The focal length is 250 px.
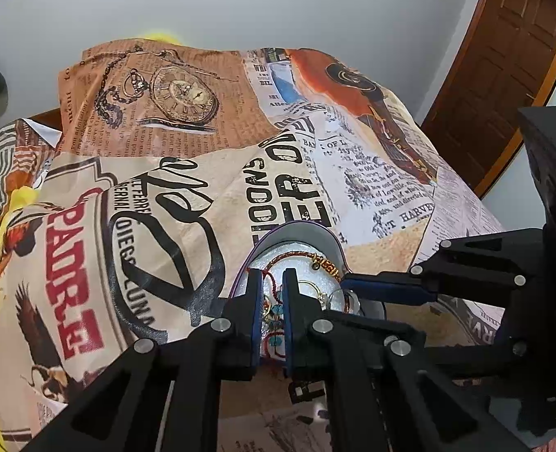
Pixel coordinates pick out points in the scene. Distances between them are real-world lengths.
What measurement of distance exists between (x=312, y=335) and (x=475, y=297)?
0.328 ft

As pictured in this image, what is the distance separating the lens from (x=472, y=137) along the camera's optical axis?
54.52 inches

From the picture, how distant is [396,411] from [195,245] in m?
0.154

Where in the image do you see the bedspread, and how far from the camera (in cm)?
(193, 204), 20.8 cm

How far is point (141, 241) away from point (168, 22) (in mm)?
1195

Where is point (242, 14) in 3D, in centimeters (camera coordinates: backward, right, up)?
(-87.7, -17.1, 100.9)

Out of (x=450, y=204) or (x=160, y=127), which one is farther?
(x=160, y=127)

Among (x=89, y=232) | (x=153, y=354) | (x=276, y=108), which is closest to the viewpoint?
(x=153, y=354)

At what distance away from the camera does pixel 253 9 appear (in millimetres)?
873

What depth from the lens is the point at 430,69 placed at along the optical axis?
4.806 feet

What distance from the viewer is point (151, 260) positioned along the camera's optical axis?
153mm

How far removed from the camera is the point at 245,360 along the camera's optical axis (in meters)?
0.069

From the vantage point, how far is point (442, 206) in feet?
0.843

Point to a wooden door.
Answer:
[513,56]

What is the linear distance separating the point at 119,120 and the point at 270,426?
1.286 feet

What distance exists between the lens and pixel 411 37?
118.9cm

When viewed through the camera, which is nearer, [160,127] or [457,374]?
[457,374]

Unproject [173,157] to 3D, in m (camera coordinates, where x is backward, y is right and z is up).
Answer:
(-0.318, -0.145, 0.094)

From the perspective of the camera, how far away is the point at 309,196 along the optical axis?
0.761ft
